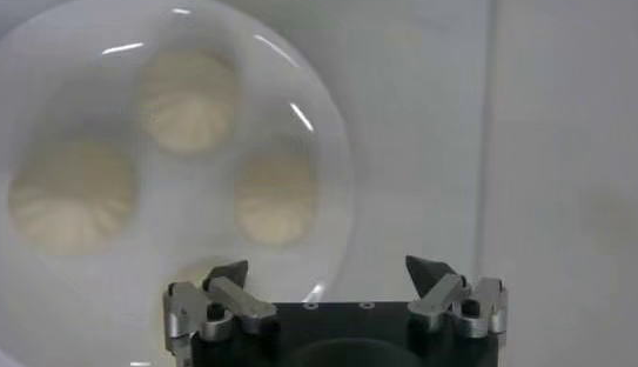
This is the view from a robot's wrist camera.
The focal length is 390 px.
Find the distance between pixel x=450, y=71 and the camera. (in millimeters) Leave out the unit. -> 468
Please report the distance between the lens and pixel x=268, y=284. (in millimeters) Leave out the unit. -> 363
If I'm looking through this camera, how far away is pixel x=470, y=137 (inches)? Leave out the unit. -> 19.2
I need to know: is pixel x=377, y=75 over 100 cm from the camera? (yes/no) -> no
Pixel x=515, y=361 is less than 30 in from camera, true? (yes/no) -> yes
